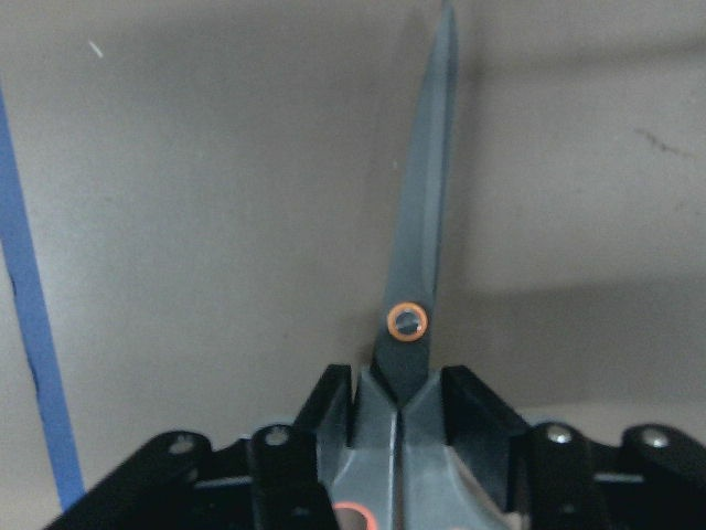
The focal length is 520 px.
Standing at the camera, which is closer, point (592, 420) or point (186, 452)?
point (186, 452)

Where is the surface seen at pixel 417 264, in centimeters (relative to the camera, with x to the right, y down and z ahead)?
(1.5, 0.0, 14.4)

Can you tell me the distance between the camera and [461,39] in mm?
140

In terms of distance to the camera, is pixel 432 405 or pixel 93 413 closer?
pixel 432 405

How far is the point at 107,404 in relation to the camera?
164mm

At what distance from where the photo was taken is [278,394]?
16.1cm

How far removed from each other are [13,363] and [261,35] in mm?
128

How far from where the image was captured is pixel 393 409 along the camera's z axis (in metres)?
0.139

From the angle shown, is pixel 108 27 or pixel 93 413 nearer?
pixel 108 27

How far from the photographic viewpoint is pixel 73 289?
0.518 feet

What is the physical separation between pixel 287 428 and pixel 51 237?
0.102 meters

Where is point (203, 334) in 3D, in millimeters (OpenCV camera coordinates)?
(-49, 22, 158)

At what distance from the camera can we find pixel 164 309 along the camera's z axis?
6.20 inches

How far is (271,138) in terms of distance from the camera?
5.79 inches

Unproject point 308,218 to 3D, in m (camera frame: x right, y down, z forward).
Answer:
(-0.016, -0.013, 0.151)

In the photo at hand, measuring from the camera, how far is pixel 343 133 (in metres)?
0.146

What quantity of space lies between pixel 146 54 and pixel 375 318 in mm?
100

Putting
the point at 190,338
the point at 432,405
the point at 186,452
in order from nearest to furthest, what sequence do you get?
the point at 186,452 → the point at 432,405 → the point at 190,338

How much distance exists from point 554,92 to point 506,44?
1.8 centimetres

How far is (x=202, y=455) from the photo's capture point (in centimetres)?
9.9

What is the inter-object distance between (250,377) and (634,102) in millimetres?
136

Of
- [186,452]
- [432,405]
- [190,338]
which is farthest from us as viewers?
[190,338]

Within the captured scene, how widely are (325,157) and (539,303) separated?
7.6 centimetres
